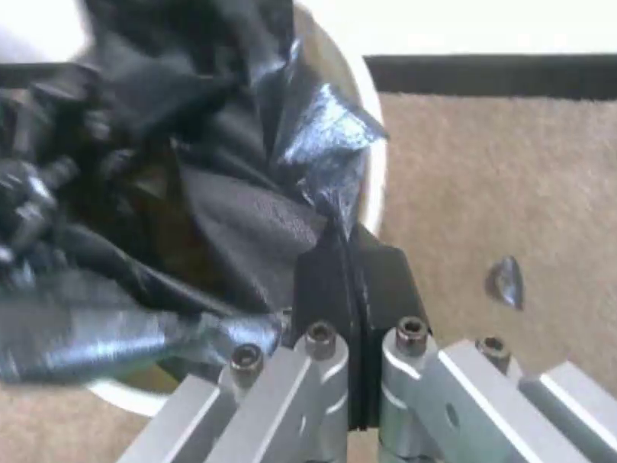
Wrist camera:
Where in the image do you see the small black scrap, and how far from the camera (in inches)?
column 506, row 282, 17 inches
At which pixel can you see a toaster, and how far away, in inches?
No toaster in view, so I can't say.
